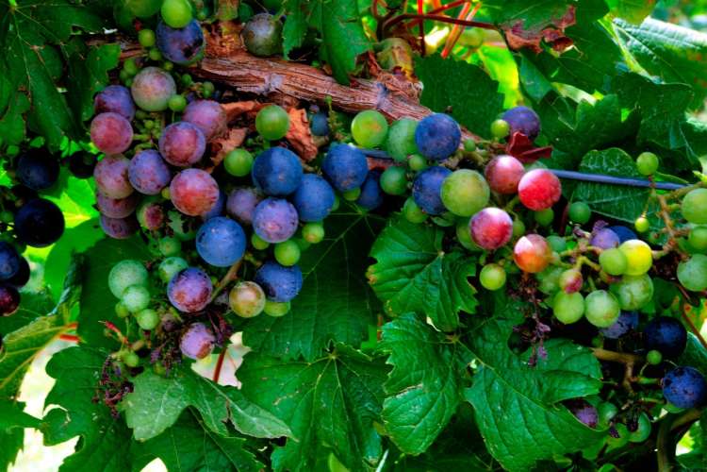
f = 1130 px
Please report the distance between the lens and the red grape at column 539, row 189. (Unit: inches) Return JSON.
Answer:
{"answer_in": 12.6}
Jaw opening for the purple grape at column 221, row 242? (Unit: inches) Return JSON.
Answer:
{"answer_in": 0.6}
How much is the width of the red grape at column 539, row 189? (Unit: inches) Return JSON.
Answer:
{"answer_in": 0.5}
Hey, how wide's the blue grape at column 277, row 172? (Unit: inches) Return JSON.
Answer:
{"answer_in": 0.6}
